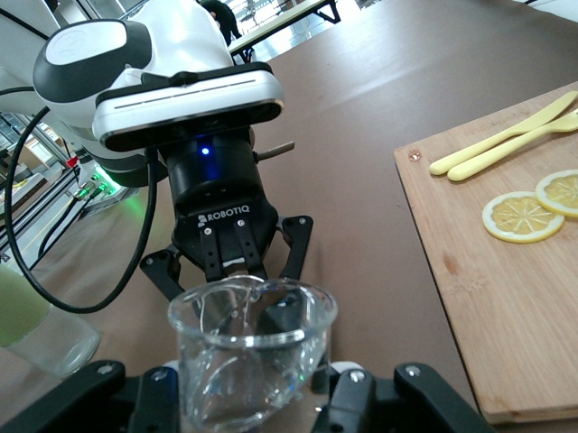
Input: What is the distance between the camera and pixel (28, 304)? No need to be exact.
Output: around 409 millimetres
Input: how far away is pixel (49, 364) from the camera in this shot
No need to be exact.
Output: around 432 millimetres
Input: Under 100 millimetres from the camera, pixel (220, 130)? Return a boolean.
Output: false
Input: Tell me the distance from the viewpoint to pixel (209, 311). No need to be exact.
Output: around 167 millimetres
